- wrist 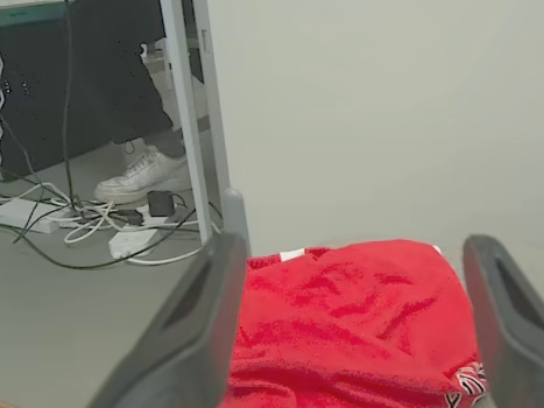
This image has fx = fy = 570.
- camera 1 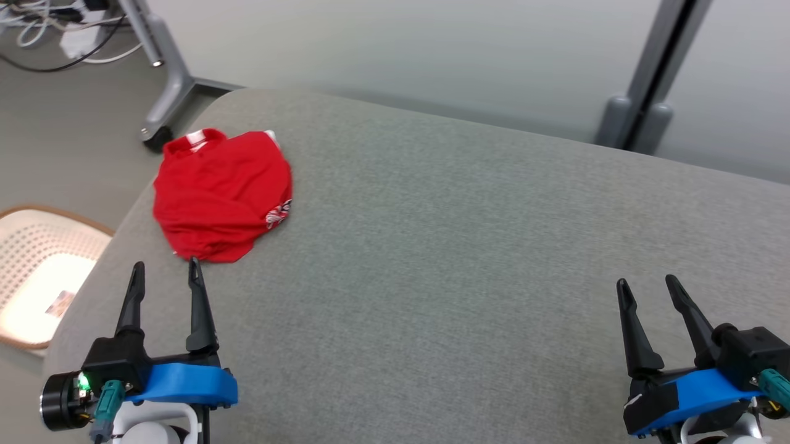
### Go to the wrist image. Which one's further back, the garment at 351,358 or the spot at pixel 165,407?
garment at 351,358

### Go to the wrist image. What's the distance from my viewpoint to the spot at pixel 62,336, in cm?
121.4

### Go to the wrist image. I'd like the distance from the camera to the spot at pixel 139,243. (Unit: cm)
146.6

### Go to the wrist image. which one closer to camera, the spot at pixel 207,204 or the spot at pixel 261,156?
spot at pixel 261,156

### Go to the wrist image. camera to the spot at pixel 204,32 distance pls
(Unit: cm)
92.5

